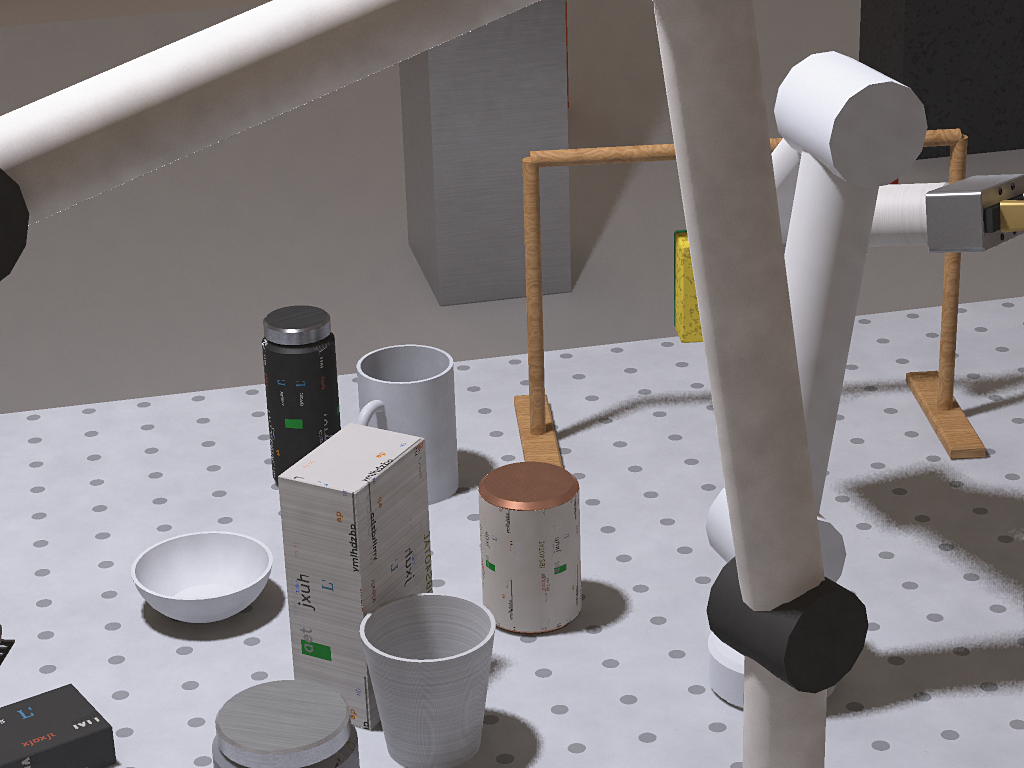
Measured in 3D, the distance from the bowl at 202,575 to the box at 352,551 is 1 ft.
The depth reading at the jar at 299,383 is 6 ft.
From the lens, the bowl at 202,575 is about 6 ft away.
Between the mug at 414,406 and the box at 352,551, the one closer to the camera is the box.
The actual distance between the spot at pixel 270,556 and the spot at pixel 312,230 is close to 9 ft.
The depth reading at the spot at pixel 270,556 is 6 ft.
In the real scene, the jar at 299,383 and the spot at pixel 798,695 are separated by 2 ft, point to point.
